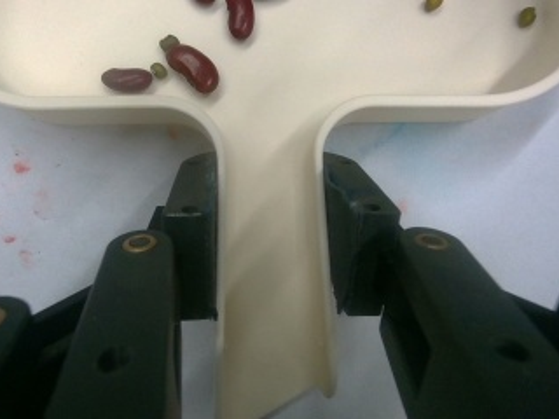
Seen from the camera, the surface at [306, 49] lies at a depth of 4.3 in.
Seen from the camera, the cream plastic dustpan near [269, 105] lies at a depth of 4.2 in.
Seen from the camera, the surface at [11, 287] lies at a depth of 3.9 in.
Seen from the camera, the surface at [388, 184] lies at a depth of 4.5 in.
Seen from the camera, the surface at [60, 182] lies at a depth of 4.1 in.
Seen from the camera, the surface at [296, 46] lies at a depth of 4.3 in.
